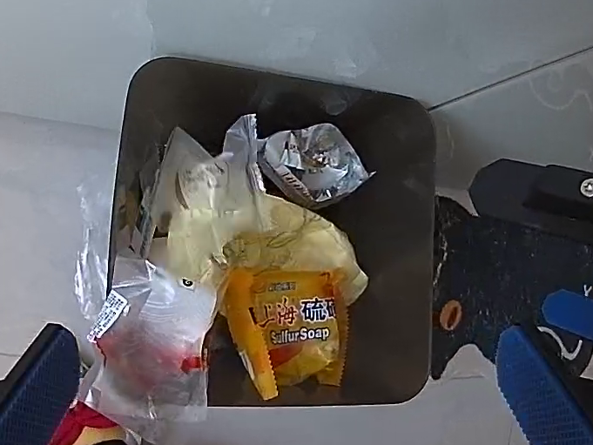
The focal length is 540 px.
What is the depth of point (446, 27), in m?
0.235
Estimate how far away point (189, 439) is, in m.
0.610
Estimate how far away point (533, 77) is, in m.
0.274
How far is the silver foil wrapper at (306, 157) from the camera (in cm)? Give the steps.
Physical size ≈ 5.9 cm
Endpoints: (290, 131), (334, 202)
Size in pixels = √((334 - 290)² + (202 - 131)²) = 84 px
Depth = focal length × physical size / size in pixels = 540 × 5.9 / 84 = 37.9 cm
